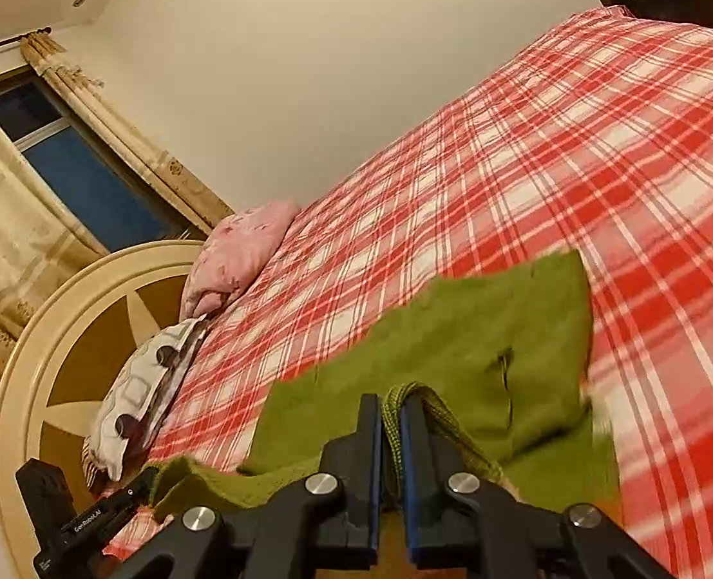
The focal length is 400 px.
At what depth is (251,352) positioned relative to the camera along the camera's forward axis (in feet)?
2.599

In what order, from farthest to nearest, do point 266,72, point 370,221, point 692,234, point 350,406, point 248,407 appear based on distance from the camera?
point 266,72 > point 370,221 > point 248,407 > point 350,406 > point 692,234

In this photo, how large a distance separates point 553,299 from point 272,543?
296 millimetres

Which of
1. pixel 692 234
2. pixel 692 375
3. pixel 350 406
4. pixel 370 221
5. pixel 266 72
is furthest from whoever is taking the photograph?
pixel 266 72

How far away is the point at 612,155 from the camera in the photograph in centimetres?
38.7

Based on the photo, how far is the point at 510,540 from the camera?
57 mm

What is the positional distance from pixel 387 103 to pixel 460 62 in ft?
1.488

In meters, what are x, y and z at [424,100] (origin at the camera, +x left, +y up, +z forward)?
(-0.348, 1.005, 1.910)

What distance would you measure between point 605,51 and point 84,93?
2274 millimetres

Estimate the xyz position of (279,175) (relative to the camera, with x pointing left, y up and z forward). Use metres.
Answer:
(0.434, 0.638, 2.131)

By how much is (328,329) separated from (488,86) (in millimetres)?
910

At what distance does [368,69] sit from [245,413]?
1.837 meters

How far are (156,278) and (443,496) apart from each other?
172.6 centimetres

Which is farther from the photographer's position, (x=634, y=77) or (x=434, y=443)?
(x=634, y=77)

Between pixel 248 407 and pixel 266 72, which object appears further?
pixel 266 72

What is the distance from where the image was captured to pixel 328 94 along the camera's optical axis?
1910 millimetres

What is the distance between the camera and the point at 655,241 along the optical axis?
26.9 centimetres

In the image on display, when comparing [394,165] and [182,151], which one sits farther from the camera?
[182,151]

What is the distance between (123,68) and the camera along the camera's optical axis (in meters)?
1.798

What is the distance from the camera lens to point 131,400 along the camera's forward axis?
0.929m

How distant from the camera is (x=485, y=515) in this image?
0.065m

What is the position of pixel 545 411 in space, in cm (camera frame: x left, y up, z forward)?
(-12.3, -8.0, 23.0)

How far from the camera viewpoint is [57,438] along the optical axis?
3.068 feet
